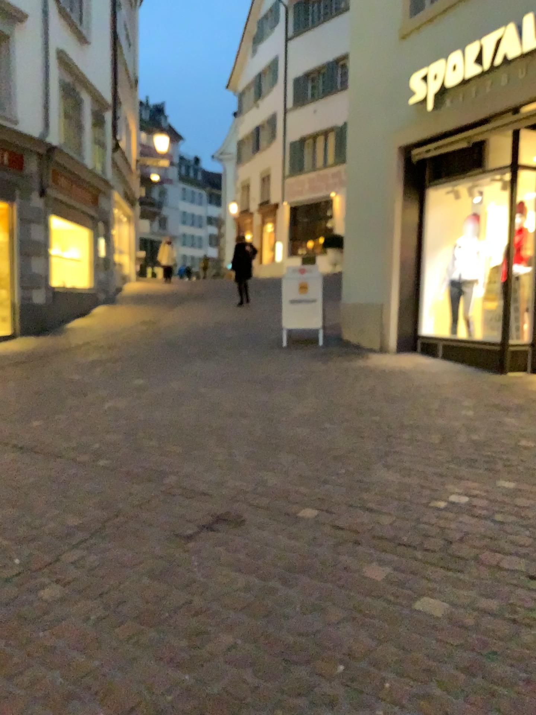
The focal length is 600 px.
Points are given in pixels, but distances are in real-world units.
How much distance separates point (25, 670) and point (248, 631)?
72 centimetres

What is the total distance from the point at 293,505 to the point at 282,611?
89 centimetres

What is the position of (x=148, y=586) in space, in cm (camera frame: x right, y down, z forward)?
(-46, 91, 232)

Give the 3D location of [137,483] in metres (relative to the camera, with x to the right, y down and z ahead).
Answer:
(-0.74, 0.76, 3.42)

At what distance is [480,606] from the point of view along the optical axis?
2.05m

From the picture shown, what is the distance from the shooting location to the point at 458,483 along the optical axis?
10.3 feet

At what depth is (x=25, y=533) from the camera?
2.90 metres

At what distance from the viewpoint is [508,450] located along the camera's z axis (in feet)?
11.8

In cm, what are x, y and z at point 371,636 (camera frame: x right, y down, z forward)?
(33, 92, 193)

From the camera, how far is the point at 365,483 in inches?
126

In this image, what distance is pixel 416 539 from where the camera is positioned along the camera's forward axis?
8.37ft

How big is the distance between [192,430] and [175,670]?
2.58 m

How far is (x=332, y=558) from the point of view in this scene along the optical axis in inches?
95.5

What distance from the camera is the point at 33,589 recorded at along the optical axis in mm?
2391

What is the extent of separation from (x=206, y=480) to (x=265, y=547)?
0.90 metres

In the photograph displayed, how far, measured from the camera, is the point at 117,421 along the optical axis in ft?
15.4

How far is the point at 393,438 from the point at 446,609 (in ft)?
6.30
